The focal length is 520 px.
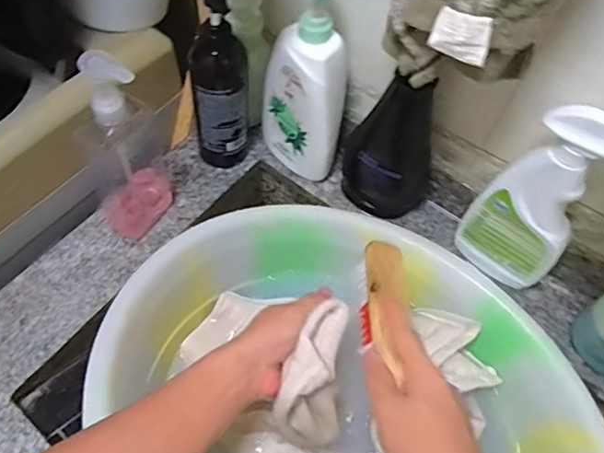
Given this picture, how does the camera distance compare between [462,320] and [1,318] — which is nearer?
[1,318]

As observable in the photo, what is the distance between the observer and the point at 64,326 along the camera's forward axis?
0.57 m

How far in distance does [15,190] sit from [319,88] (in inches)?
13.62

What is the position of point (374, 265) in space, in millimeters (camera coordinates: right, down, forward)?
(62, 32, 479)

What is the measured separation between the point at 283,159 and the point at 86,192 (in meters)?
0.26

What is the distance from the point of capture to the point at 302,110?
0.59 m

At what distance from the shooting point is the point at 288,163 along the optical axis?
0.69 m

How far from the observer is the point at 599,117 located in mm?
430

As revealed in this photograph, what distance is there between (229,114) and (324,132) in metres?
0.11

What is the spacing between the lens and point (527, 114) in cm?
51.8

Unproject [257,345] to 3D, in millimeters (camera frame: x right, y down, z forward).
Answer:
(-39, 97, 448)

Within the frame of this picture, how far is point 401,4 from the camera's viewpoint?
0.41 meters

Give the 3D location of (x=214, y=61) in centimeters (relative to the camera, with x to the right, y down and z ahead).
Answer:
(-9.8, -18.5, 56.1)

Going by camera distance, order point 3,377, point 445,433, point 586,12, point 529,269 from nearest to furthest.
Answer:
point 445,433
point 586,12
point 3,377
point 529,269

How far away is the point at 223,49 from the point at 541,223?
1.229 feet

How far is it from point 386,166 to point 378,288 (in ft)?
0.63

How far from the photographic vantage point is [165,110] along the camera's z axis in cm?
67.6

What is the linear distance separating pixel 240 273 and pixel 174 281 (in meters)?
0.10

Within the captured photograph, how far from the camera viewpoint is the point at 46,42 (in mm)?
604

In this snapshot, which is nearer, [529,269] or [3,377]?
[3,377]

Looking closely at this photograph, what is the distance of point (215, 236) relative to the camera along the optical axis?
0.59 meters

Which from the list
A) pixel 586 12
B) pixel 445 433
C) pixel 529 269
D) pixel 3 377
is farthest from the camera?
pixel 529 269
